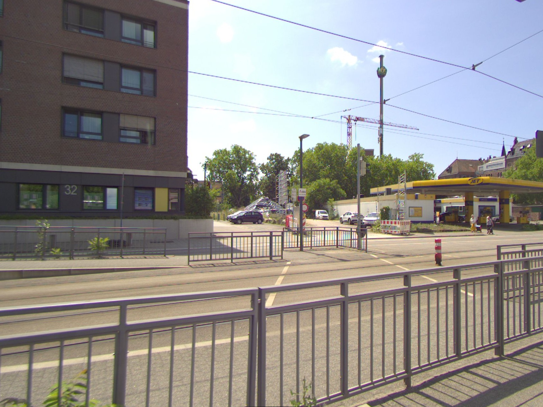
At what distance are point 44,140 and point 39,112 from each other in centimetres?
146

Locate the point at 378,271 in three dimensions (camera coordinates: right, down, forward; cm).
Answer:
(279, 170, 862)

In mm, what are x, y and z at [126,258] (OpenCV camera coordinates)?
(-4339, 1587, 10164)

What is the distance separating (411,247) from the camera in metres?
14.1

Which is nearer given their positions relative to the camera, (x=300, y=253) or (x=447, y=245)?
(x=300, y=253)

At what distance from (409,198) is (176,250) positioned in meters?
35.3

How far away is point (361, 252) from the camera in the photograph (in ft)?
41.1

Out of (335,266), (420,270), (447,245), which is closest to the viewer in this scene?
(420,270)

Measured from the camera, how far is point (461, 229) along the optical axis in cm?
2803

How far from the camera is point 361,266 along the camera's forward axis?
9184 millimetres

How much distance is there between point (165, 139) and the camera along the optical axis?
833 inches

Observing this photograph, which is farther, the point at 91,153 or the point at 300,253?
the point at 91,153

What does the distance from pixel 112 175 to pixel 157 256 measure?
36.6ft

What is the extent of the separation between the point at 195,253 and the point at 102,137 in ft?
38.6

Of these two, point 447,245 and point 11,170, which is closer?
point 447,245

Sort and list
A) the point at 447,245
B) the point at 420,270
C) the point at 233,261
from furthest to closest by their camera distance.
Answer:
the point at 447,245 > the point at 233,261 > the point at 420,270

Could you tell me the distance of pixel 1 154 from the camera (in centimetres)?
1772

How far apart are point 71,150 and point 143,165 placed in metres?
3.76

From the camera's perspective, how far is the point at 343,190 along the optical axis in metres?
72.2

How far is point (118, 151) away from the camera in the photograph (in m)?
20.0

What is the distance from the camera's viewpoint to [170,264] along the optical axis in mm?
9642

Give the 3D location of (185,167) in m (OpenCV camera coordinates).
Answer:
(-5.52, -2.23, 21.71)

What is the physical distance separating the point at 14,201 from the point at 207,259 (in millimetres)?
13950
